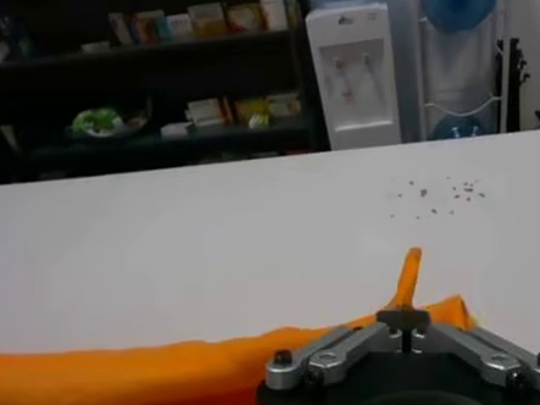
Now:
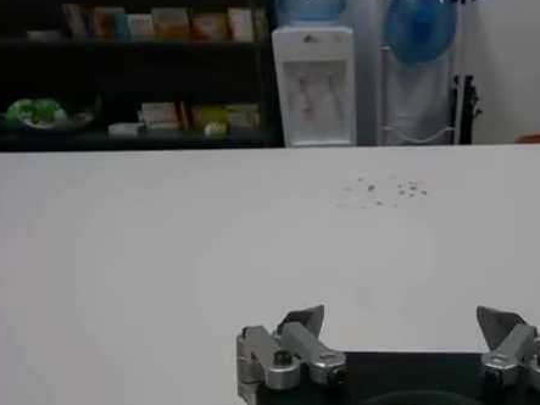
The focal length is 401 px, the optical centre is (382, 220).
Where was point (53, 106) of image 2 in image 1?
[110, 115]
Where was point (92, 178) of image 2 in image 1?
[148, 201]
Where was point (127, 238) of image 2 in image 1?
[186, 267]
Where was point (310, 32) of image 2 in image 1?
[343, 13]
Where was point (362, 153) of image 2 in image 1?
[410, 150]
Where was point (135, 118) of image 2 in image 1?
[184, 118]
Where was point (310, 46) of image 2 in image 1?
[345, 28]
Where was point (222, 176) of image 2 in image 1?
[270, 189]
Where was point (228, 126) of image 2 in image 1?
[271, 116]
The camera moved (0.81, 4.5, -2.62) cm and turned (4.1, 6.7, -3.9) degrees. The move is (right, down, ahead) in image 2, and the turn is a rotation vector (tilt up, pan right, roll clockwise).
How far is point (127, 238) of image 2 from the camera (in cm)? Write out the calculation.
Same point in image 1: (186, 267)
Lens distortion: small
With the camera's turn undone = (186, 267) rotated by (-4.1, -6.7, 3.9) degrees = (118, 284)
Disparity in y = 284 − 238 = 46 px
Pixels from centre = 284 − 220 = 64 px
Depth = (focal length × move down − pixels from centre × move ahead) ÷ disparity = (401 × 4.5 − 64 × (-2.62)) ÷ 46 = (1804.5 − (-167.68)) ÷ 46 = 1972.18 ÷ 46 = 42.9 cm
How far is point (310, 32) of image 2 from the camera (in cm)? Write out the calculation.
Same point in image 1: (343, 13)
Lens distortion: small
With the camera's turn undone = (343, 13) rotated by (-4.1, -6.7, 3.9) degrees = (310, 41)
Disparity in y = 41 − 32 = 9 px, too small to triangulate
Depth ≈ 143.9 cm
